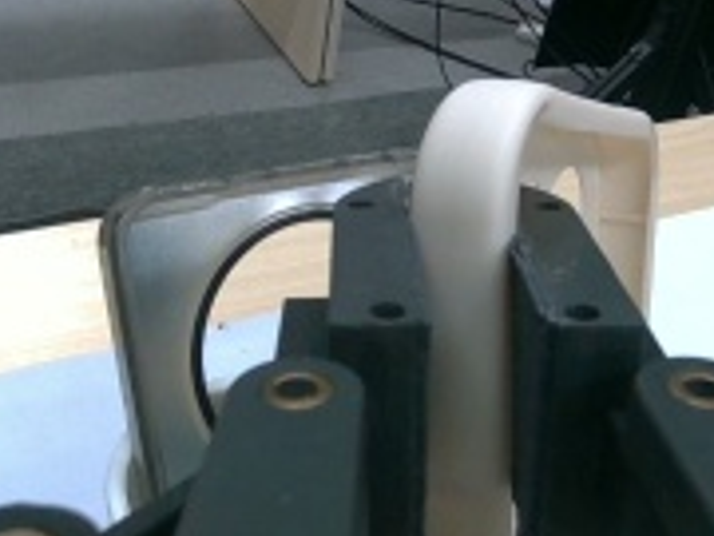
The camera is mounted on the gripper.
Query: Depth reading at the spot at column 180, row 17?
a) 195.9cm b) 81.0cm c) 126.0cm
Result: a)
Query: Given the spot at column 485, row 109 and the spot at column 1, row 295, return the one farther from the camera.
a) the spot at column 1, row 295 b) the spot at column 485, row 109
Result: a)
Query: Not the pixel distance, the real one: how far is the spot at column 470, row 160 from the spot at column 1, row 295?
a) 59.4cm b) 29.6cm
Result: b)
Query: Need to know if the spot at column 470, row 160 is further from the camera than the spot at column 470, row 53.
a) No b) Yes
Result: a)
